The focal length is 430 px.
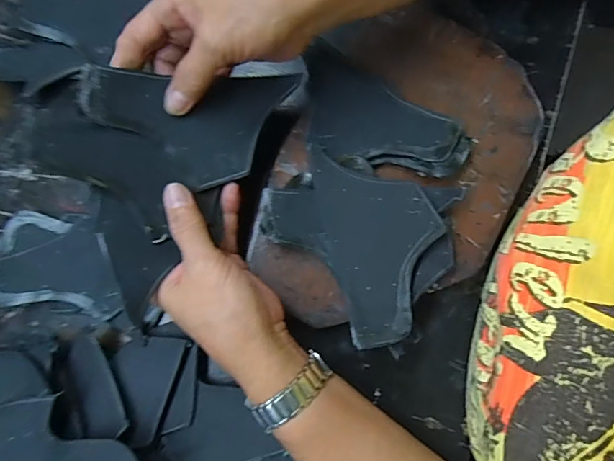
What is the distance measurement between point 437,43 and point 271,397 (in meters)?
0.30

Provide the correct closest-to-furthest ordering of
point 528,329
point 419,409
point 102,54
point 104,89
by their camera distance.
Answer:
point 528,329 < point 104,89 < point 419,409 < point 102,54

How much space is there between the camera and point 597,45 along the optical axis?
0.40 meters

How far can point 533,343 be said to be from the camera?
0.721ft

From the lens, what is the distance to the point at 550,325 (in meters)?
0.22

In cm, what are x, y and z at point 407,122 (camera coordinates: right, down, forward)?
(7.7, -8.3, 32.7)

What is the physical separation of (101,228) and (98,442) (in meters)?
0.14

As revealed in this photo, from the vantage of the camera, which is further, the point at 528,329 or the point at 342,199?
the point at 342,199

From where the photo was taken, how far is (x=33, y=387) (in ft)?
0.92

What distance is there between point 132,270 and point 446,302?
0.23 metres

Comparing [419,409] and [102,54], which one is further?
[102,54]

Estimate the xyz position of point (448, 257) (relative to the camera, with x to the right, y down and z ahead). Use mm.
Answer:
(102, 20, 307)

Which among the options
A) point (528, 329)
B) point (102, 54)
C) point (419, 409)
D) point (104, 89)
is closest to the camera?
point (528, 329)

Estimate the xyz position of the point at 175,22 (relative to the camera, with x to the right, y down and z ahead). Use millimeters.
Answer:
(-82, -129, 264)

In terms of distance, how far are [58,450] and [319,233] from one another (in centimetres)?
21.9

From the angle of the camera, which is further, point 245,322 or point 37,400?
point 37,400

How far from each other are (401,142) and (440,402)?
197 millimetres

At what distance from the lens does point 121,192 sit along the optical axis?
26.5 cm

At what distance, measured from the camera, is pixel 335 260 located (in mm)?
302

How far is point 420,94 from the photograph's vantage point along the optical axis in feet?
1.12

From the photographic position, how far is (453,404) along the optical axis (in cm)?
31.7

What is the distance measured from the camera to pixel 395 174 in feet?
1.09

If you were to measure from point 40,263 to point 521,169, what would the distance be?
0.38 m
